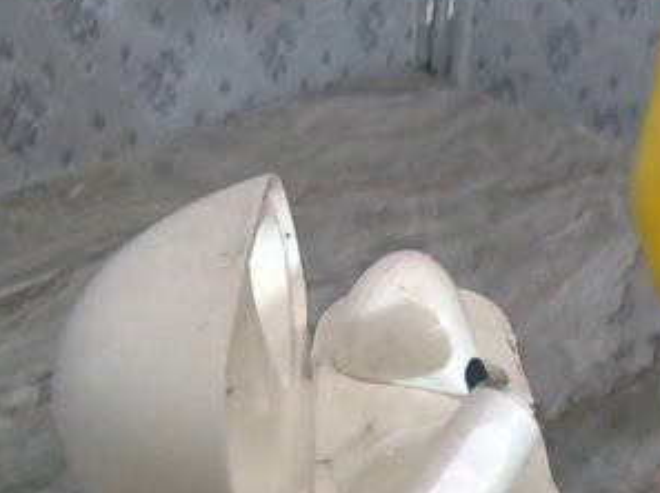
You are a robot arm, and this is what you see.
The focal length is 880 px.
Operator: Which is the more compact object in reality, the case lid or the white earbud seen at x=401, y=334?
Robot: white earbud
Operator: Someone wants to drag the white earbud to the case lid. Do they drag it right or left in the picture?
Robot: left
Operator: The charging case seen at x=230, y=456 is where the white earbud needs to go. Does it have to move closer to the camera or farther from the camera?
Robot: closer
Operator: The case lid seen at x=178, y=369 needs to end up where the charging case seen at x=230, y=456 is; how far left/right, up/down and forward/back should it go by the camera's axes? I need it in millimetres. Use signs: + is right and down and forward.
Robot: (4, 5, -3)
